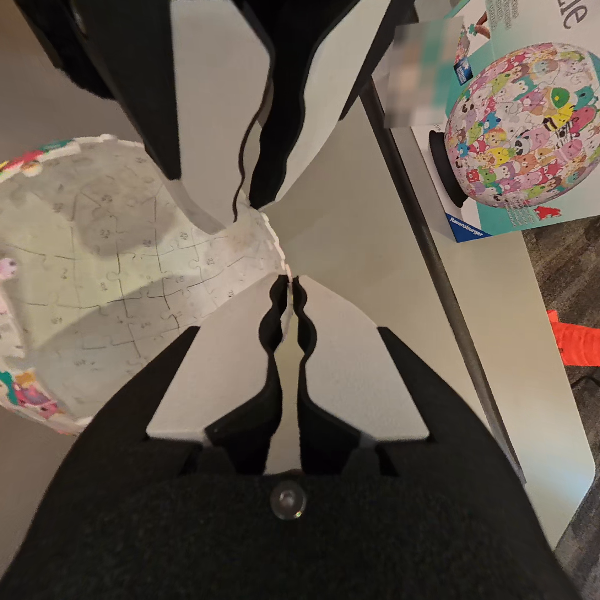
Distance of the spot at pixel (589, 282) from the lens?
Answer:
186.8 cm
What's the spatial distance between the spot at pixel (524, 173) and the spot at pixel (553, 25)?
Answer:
9.5 cm
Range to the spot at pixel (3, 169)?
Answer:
8.7 cm
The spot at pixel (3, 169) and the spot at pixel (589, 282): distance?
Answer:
261.4 cm
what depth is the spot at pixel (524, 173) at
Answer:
25.1 cm
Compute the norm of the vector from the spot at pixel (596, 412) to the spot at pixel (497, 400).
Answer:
232.6 cm
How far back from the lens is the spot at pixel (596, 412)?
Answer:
189.8 cm
